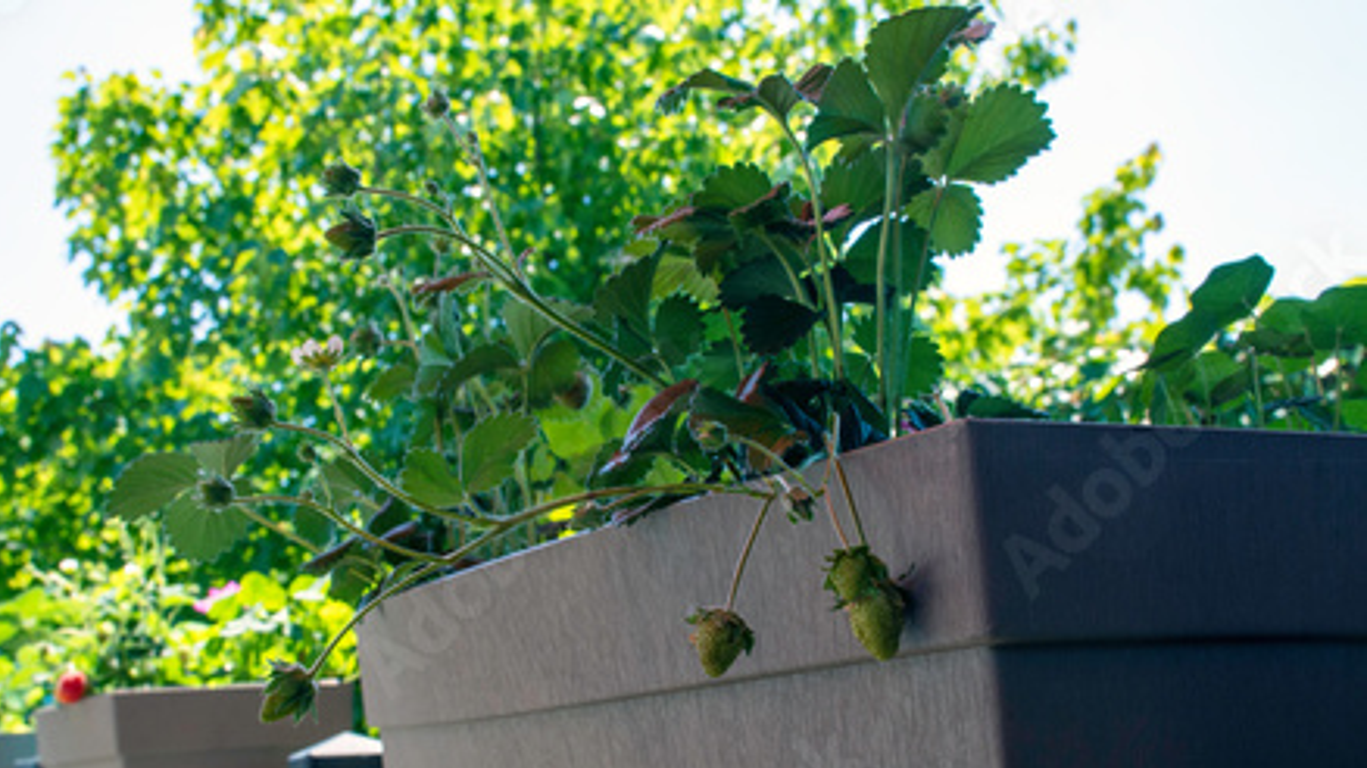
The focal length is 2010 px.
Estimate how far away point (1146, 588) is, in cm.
94.0
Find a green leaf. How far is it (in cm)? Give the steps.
Position in the image: (994, 138)
Edges: (937, 176), (1043, 104)
Size in the image = sqrt((1043 - 937)**2 + (176 - 104)**2) = 128 px
Real size ~ 6.7 cm
Depth = focal length * real size / size in the image = 2010 * 6.7 / 128 = 105.2 cm
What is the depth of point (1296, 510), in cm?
96.0
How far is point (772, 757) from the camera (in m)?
1.01
